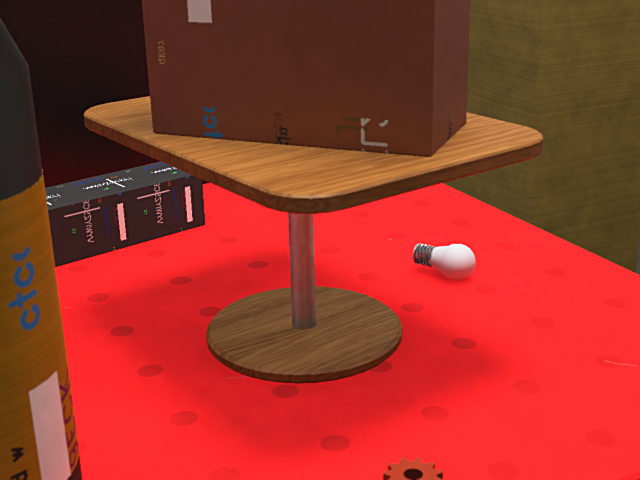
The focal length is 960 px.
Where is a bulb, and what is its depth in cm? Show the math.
Pixel: (446, 259)
Edges: (413, 260), (475, 262)
Apparent size = sqrt((475 - 413)^2 + (262 - 260)^2) = 62 px
Real size: about 4.1 cm
Depth = focal length * real size / apparent size = 960 * 4.1 / 62 = 63.5 cm
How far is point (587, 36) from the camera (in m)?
2.18
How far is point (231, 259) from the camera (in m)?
0.65
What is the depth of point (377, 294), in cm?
59.1
